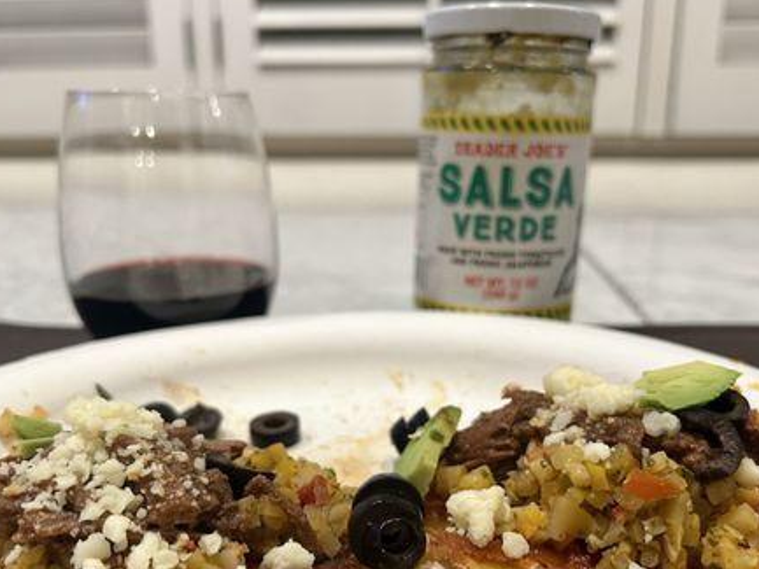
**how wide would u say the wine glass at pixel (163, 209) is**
about 9.3 cm

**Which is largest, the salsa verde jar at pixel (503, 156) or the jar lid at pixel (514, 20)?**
the salsa verde jar

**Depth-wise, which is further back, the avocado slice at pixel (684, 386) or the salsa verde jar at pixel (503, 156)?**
the salsa verde jar

